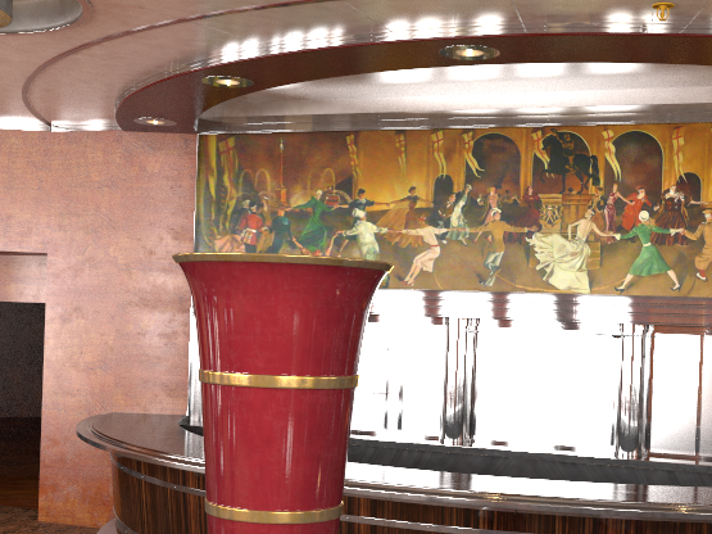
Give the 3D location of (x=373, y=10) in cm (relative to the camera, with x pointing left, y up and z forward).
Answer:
(-10, 137, 624)

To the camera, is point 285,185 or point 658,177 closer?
point 658,177

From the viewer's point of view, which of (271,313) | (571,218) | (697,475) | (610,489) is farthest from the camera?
(571,218)

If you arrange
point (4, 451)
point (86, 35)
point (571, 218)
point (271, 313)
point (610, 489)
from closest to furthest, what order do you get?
point (271, 313), point (610, 489), point (86, 35), point (571, 218), point (4, 451)

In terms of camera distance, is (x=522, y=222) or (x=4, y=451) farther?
(x=4, y=451)

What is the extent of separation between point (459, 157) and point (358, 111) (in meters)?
0.96

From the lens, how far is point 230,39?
698cm

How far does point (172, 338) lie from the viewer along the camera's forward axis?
1010 centimetres

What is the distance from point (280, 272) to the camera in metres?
1.84

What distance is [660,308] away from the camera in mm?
8727

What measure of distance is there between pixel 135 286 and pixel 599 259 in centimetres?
405

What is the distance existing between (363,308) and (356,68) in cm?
556

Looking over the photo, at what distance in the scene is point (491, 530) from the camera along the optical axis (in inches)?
242

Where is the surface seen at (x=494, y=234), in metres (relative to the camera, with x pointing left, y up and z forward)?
(-1.12, 0.26, 9.25)

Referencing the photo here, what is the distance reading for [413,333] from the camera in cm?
965

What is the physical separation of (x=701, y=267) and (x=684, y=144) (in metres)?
0.95

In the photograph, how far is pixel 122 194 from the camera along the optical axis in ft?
33.4

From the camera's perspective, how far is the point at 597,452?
351 inches

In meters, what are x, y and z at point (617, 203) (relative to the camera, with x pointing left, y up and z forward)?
(-2.04, 0.49, 8.92)

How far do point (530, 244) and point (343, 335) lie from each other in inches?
290

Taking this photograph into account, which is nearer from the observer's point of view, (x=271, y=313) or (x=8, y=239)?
(x=271, y=313)

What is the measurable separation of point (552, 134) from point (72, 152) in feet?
14.1

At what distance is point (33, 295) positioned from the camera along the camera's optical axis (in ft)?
36.0
